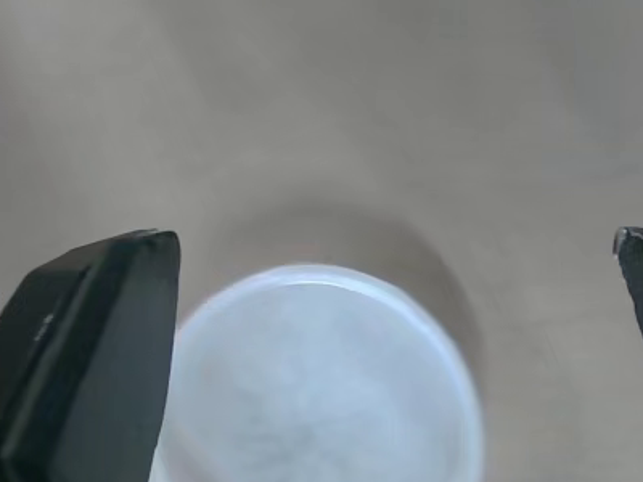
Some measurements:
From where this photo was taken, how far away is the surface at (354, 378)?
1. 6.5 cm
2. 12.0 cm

2

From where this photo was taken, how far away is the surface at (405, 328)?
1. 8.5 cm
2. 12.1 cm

2

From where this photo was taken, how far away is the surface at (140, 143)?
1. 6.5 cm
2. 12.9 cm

2

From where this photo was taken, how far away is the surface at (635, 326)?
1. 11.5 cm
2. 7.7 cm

1

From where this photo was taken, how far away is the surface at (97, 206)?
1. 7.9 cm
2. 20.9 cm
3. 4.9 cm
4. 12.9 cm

4

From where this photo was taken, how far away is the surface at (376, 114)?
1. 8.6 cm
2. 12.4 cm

2

